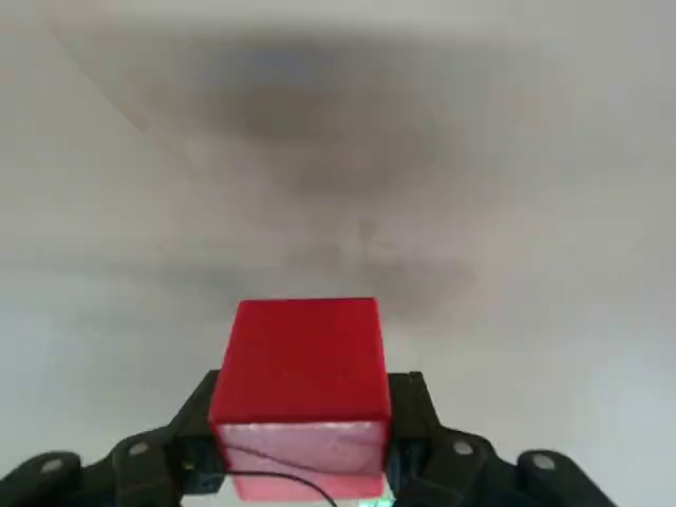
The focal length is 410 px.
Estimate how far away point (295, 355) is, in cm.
12.2
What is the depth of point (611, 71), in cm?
15.6
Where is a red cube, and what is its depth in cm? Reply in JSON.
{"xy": [301, 400], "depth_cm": 10.8}
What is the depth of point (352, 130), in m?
0.168
